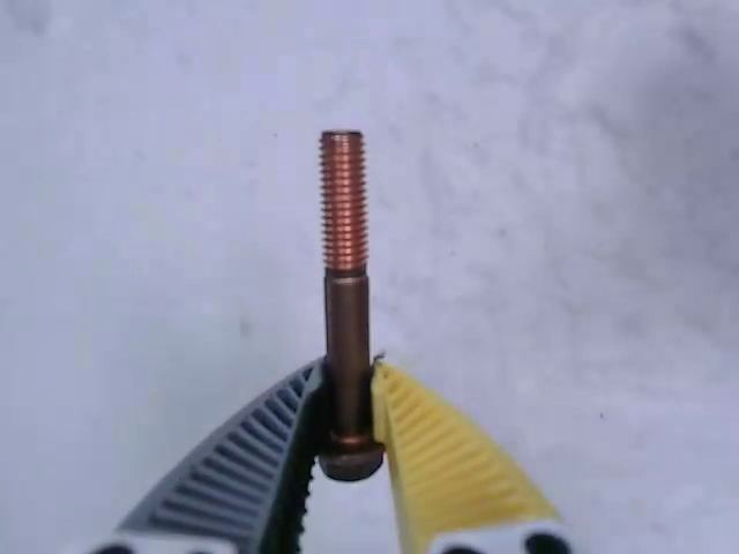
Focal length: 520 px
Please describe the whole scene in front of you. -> Two ribbed, tapering fingers, one dark grey and one yellow, reach up from the bottom of the view and pinch a coppery bolt with its threaded end pointing up. Behind it is a plain whitish surface with faint smudges and a few small dark specks. No other objects are in view.
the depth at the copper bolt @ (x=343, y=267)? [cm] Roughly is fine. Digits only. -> 11
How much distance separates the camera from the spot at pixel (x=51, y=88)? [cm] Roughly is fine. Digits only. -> 22
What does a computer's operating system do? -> It manages the computer's hardware and lets other programs run on it.
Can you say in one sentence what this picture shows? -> A copper-coloured, partly threaded bolt is held between two ribbed gripper fingers, one dark grey and one yellow, against a pale background.
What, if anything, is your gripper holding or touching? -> It is holding a metal bolt near its head.
